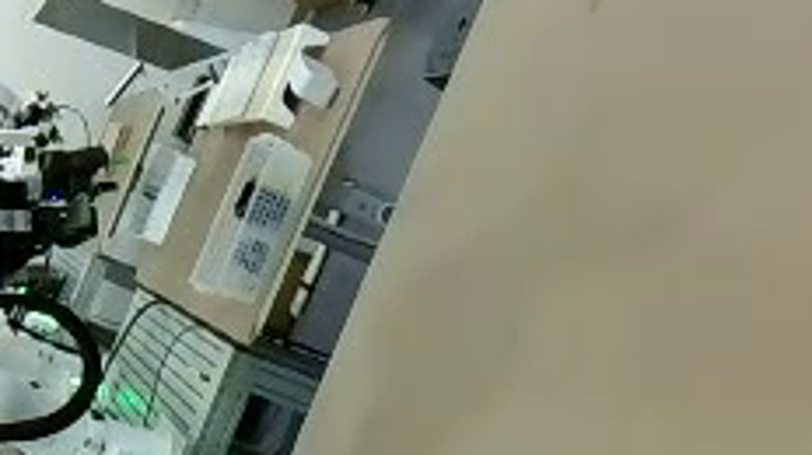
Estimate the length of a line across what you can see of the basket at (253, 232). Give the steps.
Physical size: about 33.4 cm
Edge pixels: (224, 296), (289, 146)
Apparent size = sqrt((289 - 224)^2 + (296 - 146)^2) = 163 px
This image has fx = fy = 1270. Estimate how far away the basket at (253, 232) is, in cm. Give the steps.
Depth = focal length * physical size / apparent size = 1270 * 33.4 / 163 = 260.2 cm
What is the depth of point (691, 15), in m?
0.89
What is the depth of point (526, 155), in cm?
105.1
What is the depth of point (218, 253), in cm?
259.3
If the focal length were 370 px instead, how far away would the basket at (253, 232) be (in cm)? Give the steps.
Depth = focal length * physical size / apparent size = 370 * 33.4 / 163 = 75.8 cm
